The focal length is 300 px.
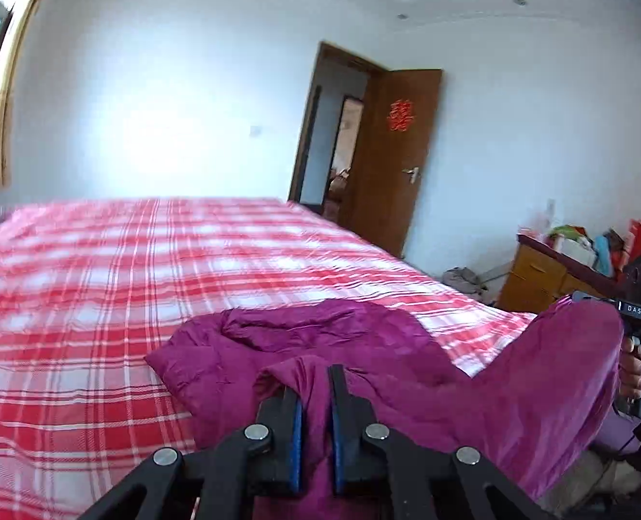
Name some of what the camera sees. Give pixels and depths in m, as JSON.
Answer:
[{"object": "large magenta padded coat", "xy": [319, 331], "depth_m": 0.385}, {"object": "cluttered wooden dresser", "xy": [546, 278], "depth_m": 1.222}, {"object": "open brown door", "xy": [394, 157], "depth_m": 2.716}]

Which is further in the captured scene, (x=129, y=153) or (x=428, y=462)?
(x=129, y=153)

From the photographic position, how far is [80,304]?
441 mm

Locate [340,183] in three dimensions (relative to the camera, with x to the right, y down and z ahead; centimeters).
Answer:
(33.9, -132.4, 502.6)

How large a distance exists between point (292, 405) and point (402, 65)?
3323mm

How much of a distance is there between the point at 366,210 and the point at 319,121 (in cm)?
218.1

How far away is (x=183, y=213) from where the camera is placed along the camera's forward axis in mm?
1155

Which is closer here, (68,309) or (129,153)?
(68,309)

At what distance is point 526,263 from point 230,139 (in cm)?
233.3

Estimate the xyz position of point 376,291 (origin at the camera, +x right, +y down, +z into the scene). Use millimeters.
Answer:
(145, 81, 762)

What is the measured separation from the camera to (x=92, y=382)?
29.3 centimetres

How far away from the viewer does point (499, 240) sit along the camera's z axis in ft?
6.50

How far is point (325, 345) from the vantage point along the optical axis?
0.36 m

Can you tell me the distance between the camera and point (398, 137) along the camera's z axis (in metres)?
2.64

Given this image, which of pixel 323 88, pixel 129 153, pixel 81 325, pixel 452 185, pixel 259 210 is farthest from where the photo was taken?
pixel 323 88

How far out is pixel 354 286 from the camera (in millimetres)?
767

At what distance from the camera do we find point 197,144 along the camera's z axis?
7.109 ft

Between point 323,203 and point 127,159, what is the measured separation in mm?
3454
